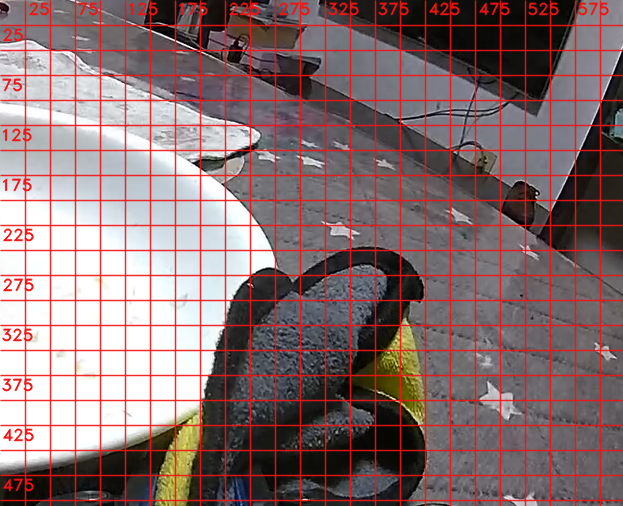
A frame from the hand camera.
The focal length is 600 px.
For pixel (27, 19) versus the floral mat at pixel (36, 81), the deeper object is pixel (27, 19).
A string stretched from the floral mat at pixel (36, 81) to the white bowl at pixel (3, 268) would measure 0.299 m.
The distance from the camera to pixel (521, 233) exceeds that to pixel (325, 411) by 0.374 m.
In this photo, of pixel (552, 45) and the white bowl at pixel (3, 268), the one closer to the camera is the white bowl at pixel (3, 268).
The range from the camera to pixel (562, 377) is 0.320 m.
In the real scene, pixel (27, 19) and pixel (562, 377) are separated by 0.695 m, point to point.
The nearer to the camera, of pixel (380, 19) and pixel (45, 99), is pixel (45, 99).
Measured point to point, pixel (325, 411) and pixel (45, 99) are 0.383 m apart.
